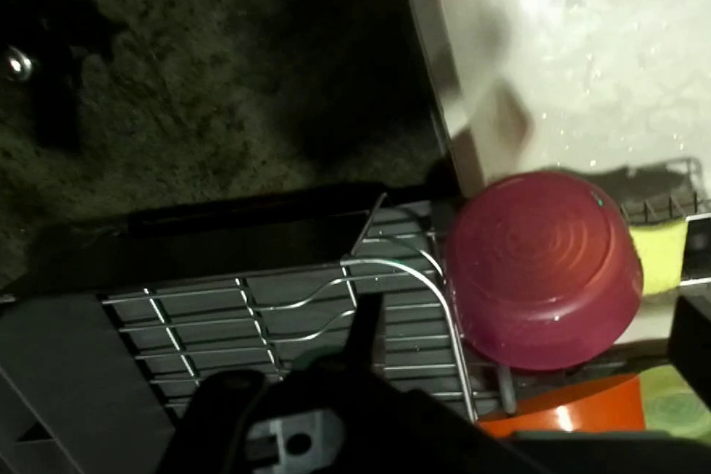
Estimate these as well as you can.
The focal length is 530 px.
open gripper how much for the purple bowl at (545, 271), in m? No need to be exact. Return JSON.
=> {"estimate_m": 0.10}
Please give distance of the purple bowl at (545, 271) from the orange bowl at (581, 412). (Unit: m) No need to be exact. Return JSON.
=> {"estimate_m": 0.13}
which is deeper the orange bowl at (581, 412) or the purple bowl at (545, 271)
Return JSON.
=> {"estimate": "orange bowl"}
